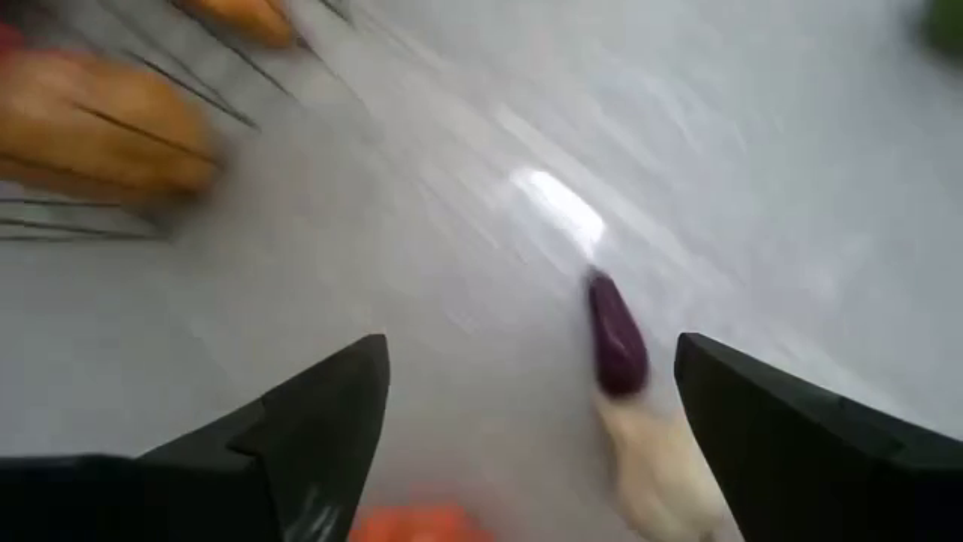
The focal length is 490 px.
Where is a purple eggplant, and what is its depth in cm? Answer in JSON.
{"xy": [620, 353], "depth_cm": 21.9}
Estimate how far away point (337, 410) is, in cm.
7.8
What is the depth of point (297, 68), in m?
0.278
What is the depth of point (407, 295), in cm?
25.3
